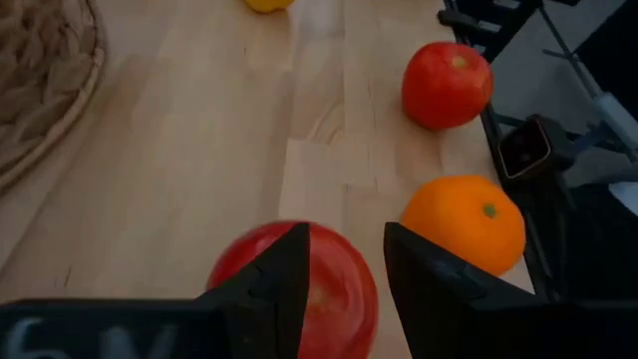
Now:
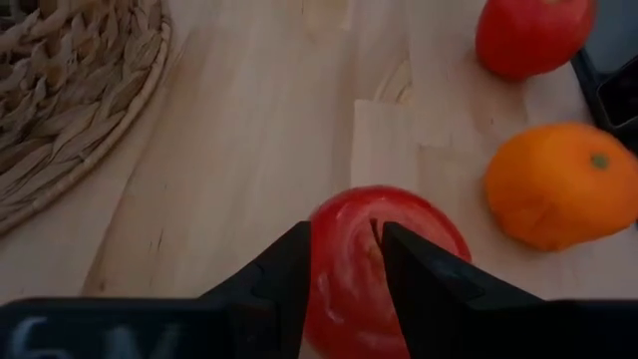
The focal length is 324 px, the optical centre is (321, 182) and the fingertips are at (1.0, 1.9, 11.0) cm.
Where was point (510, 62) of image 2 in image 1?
[429, 115]
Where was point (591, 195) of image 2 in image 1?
[482, 241]
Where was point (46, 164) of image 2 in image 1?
out of view
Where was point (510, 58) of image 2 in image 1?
[428, 111]
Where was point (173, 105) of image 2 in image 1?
[100, 133]
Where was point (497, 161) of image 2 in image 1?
[413, 204]
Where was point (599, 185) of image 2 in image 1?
[490, 232]
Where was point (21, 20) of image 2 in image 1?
out of view
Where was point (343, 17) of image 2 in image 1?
[286, 60]
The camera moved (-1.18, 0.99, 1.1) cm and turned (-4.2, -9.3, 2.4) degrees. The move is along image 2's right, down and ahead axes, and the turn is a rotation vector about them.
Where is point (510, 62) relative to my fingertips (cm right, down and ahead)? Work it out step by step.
In image 1: (429, 115)
Lens distortion: small, but the shift is too small to rely on once the turn is undone
Depth by eye ≈ 25.0 cm
Right of the camera ≈ 14.8 cm
Down from the camera ≈ -9.4 cm
From the fingertips = (right, down, depth) - fingertips = (14.8, -9.4, 25.0) - (1.0, 1.9, 11.0) = (13.8, -11.3, 14.0) cm
Is that point where the fingertips would close? no
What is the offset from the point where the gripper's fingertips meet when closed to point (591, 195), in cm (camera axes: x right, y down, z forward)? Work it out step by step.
In image 1: (482, 241)
Lens distortion: small
With the camera's turn undone = (482, 241) rotated by (4.2, 9.3, -2.4) degrees = (554, 213)
Disparity in x = 554 - 591 = -37 px
Pixels from centre = 554 - 321 = 233 px
Depth = (focal length × move right - pixels from centre × move ahead) / disparity = (324 × (-1.18) - 233 × 1.1) / (-37) = (-382.32 - 256.3) / (-37) = -638.62 / (-37) = 17.3 cm
Right of the camera ≈ 14.7 cm
Down from the camera ≈ 0.7 cm
From the fingertips = (right, down, depth) - fingertips = (14.7, 0.7, 17.3) - (1.0, 1.9, 11.0) = (13.7, -1.2, 6.3) cm
Is that point where the fingertips would close? no
